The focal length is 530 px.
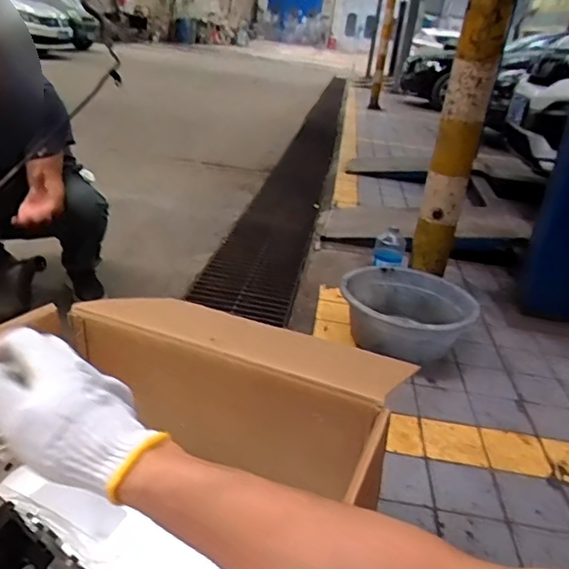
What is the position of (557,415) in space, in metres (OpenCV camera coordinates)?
(0.767, 0.368, 1.514)

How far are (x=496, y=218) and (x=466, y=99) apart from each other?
1.06 metres

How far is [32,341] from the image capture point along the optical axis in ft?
1.37

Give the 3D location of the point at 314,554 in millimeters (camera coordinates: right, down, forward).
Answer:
(20, 182, 363)

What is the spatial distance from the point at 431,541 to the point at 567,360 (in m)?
1.61

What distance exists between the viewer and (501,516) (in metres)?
1.15

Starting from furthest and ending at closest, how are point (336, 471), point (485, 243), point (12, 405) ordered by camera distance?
point (485, 243) → point (336, 471) → point (12, 405)

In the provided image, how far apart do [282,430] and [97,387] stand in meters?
0.42

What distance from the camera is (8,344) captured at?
40.7 centimetres

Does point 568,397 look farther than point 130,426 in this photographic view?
Yes

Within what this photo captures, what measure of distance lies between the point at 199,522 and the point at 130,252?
1.85 m

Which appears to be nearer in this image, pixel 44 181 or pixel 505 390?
pixel 44 181

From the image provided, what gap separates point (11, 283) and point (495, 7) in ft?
5.69

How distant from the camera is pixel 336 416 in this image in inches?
28.80

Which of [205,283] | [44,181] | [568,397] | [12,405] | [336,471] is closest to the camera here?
[12,405]

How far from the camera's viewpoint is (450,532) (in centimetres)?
110.4

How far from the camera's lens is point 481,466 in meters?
1.28

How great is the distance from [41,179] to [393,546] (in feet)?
3.93

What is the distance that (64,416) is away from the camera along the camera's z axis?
36.8 centimetres

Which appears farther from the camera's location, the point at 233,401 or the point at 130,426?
the point at 233,401

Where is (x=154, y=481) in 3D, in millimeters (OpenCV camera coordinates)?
(-90, 137, 372)

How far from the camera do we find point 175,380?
0.84 m

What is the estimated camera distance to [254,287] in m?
2.23
